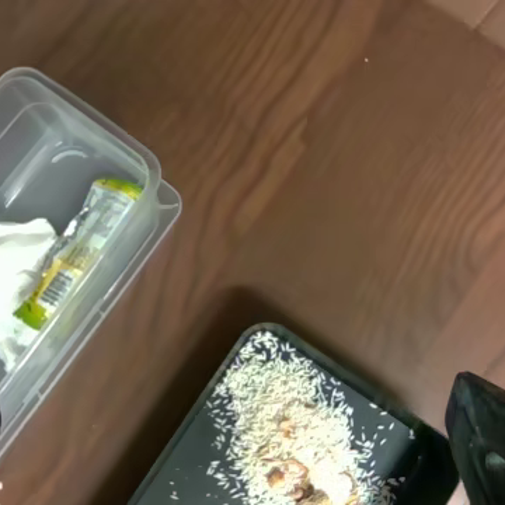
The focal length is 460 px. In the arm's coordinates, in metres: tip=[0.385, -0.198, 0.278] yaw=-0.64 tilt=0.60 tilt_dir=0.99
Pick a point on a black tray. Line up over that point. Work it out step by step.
Black tray: pixel (411, 456)
Going straight down, the gripper lands at: (228, 351)
Offset right in the picture ≈ 0.147 m
Offset up in the picture ≈ -0.083 m
Picture right, in the arm's axes = (cos(yaw), sin(yaw)) = (cos(-0.64), sin(-0.64)) = (0.802, -0.597)
Picture up, in the arm's axes = (-sin(yaw), cos(yaw)) = (0.597, 0.802)
Move = offset right × picture right + offset up × picture up = 0.147 × (0.802, -0.597) + (-0.083) × (0.597, 0.802) = (0.068, -0.154) m
New position = tip + move = (0.385, -0.198) + (0.068, -0.154) = (0.453, -0.352) m
Distance to move = √(0.068² + (-0.154)²) = 0.168 m
Already lined up (within 0.02 m)? 0.168 ≥ 0.02, so no
